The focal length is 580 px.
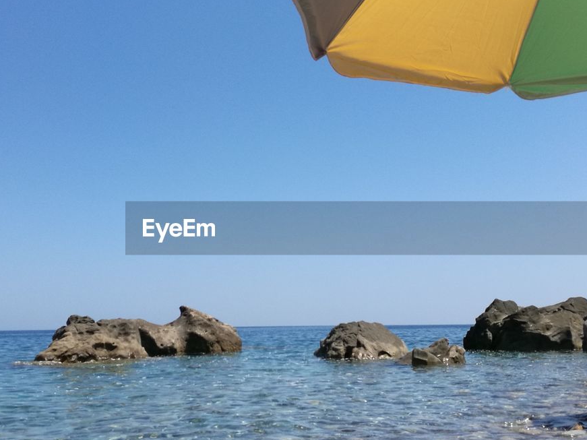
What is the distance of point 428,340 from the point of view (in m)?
58.1

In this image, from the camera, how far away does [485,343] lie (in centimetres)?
3563

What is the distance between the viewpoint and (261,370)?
20990mm

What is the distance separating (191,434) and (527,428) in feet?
17.0

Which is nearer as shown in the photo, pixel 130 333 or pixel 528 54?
pixel 528 54

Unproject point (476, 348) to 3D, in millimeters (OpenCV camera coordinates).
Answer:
(11215, 7885, 36516)

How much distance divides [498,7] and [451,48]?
0.37 metres

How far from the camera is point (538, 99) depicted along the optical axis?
11.5 feet

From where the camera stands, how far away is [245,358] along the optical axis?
27.8 meters

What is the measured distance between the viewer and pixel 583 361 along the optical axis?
23.6m

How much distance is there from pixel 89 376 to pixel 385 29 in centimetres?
1752

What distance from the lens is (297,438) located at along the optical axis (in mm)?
8574

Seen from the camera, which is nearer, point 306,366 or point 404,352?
point 306,366

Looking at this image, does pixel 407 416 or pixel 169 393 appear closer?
pixel 407 416

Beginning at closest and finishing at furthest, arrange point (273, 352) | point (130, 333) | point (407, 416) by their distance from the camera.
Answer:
point (407, 416), point (130, 333), point (273, 352)

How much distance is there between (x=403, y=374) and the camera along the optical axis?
18553 millimetres

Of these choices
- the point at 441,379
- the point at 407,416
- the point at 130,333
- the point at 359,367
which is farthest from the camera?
the point at 130,333

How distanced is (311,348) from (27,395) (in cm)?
2719

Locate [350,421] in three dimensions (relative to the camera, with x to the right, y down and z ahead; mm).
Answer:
(981, 3487, 10105)

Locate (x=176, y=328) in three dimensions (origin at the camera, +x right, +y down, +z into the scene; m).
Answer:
(-6.14, 5.68, 30.02)

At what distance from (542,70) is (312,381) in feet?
47.6

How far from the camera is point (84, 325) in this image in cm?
2566

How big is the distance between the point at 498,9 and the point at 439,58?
1.51 ft
